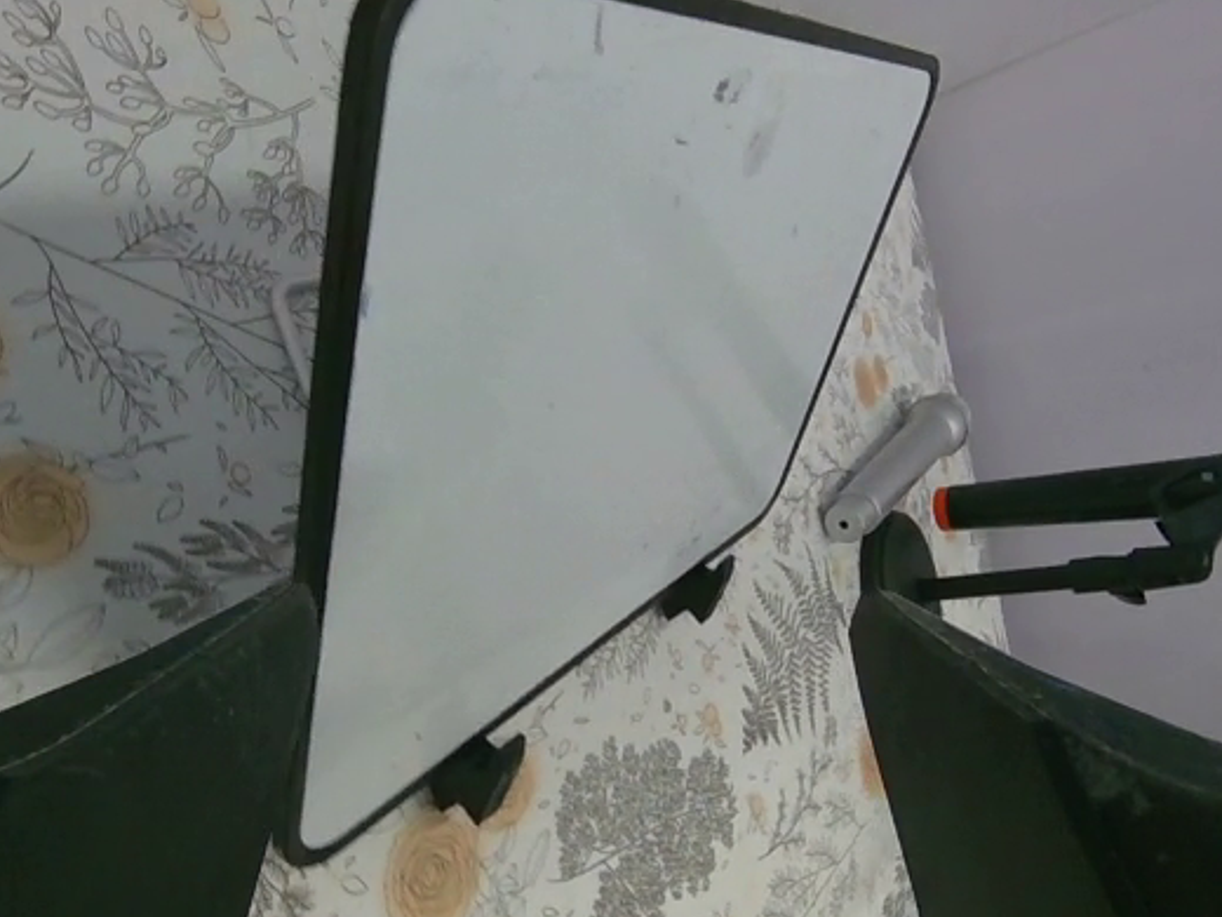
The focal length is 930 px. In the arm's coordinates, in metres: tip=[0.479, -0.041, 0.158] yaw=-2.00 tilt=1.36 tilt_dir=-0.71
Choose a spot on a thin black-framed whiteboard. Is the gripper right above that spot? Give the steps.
Thin black-framed whiteboard: pixel (619, 182)
Spot straight below the gripper: (151, 677)
Error right in the image ≈ 0.020 m
Error up in the image ≈ 0.099 m
Image right, in the arm's axes = (cos(yaw), sin(yaw)) = (cos(-2.00), sin(-2.00)) = (-0.416, -0.909)
Image up, in the arm's axes = (-sin(yaw), cos(yaw)) = (0.909, -0.416)
Move = error right × image right + error up × image up = 0.020 × (-0.416, -0.909) + 0.099 × (0.909, -0.416) = (0.082, -0.059) m
New position = tip + move = (0.479, -0.041) + (0.082, -0.059) = (0.561, -0.100) m
Distance to move = √(0.082² + (-0.059)²) = 0.101 m
Lined up (within 0.02 m)? 0.101 ≥ 0.02, so no
